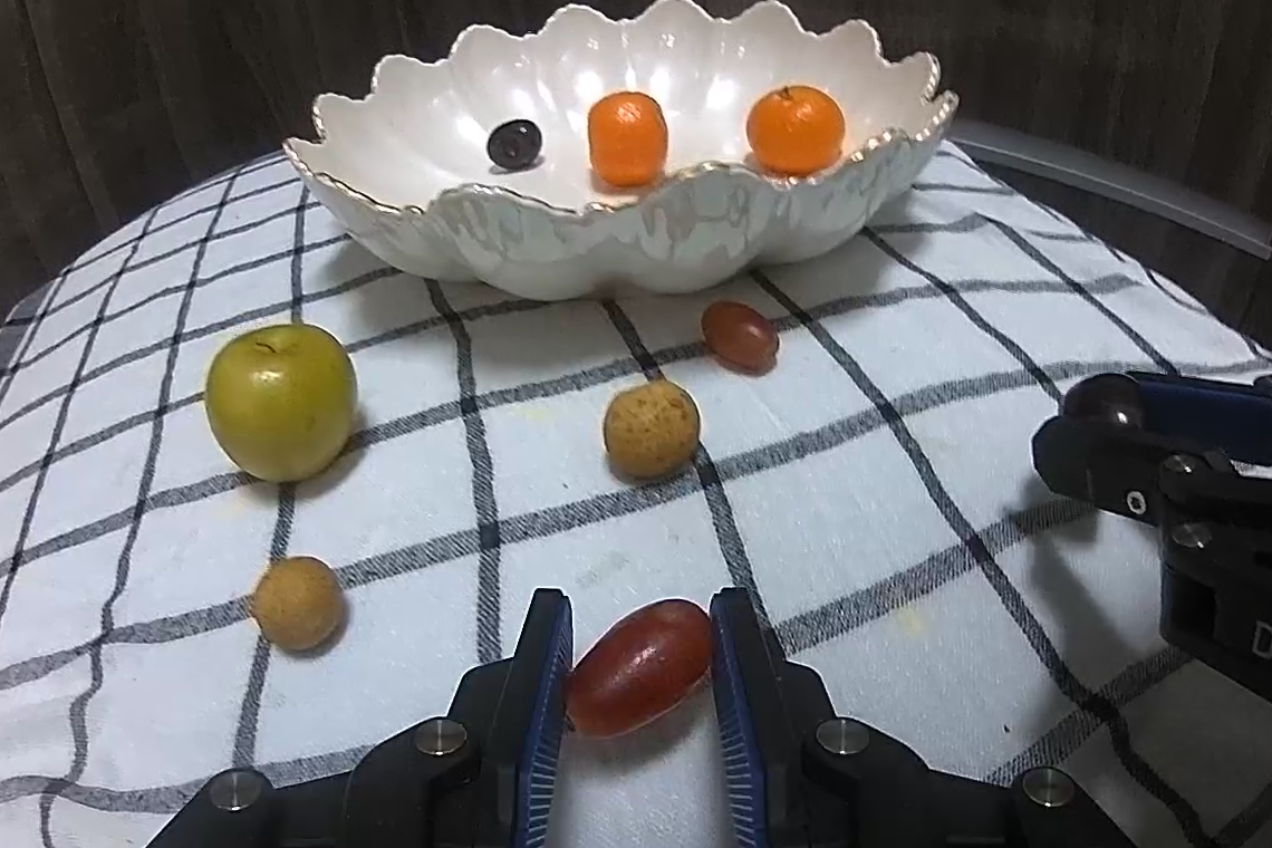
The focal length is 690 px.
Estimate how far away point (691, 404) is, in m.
0.18
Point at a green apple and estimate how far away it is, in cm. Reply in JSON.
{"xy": [282, 402], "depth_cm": 16.9}
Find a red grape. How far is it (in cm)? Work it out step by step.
Position in the image: (740, 335)
Opposite edges: (701, 319), (777, 357)
Size in pixels = sqrt((777 - 701)^2 + (357 - 319)^2) = 85 px
True size: about 2.7 cm
Distance = focal length * true size / size in pixels = 690 * 2.7 / 85 = 21.9 cm
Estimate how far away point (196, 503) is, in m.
0.19
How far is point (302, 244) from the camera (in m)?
0.31
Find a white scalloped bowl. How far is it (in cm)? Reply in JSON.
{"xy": [648, 234], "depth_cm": 18.6}
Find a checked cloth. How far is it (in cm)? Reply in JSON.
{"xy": [871, 458], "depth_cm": 18.4}
